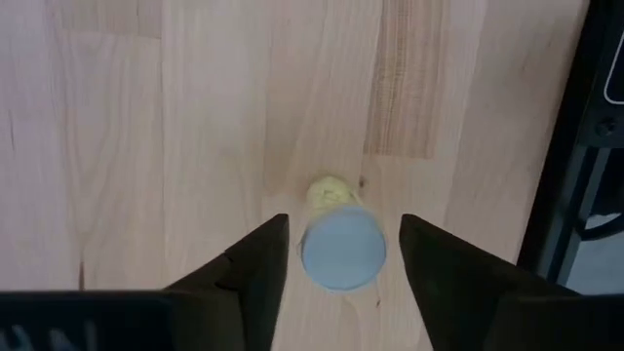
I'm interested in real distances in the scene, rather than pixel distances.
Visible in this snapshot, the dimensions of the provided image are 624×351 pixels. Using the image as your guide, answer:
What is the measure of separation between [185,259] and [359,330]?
0.102m

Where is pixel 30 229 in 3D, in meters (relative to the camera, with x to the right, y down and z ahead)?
(-0.137, 0.025, 0.151)

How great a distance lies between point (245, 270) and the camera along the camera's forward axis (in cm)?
6.8

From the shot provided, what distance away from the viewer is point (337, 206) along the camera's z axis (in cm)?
9.6

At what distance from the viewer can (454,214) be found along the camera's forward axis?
16.4 centimetres

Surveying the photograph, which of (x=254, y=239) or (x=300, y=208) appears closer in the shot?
(x=254, y=239)

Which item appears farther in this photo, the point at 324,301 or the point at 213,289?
the point at 324,301

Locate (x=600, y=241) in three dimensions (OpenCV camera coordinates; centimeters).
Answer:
(15.3, 3.4, 16.7)

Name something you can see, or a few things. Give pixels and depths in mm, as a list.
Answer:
- white cap (343,257): 96 mm

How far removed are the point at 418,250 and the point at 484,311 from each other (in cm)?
2.9

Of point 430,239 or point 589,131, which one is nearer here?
point 430,239

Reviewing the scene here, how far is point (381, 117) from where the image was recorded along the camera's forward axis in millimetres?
150

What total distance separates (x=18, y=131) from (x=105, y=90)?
1.74 inches

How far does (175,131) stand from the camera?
0.476ft

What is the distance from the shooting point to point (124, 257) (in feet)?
0.515

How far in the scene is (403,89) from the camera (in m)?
0.148

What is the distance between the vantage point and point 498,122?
155mm

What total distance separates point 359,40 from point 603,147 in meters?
0.131
